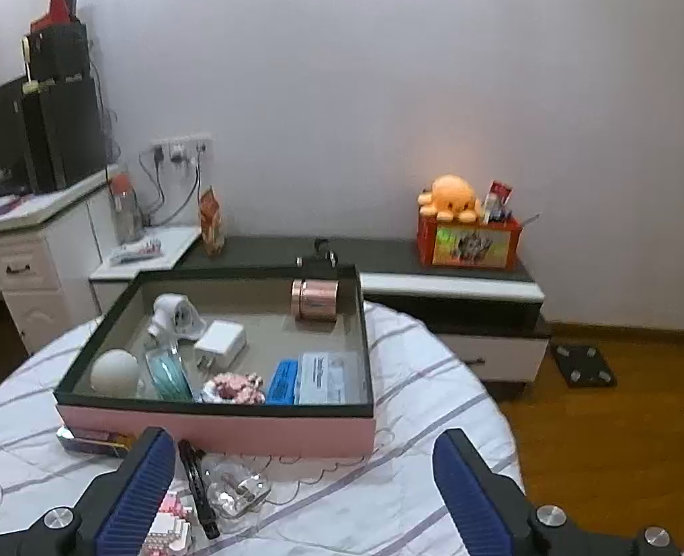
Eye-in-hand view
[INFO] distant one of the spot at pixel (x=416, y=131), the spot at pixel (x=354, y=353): The spot at pixel (x=416, y=131)
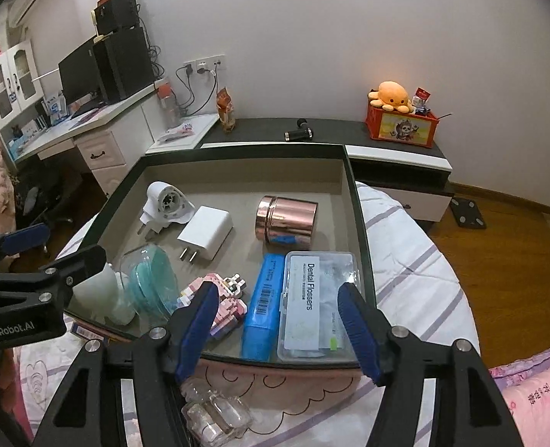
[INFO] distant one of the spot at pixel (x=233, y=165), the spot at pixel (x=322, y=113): The spot at pixel (x=322, y=113)
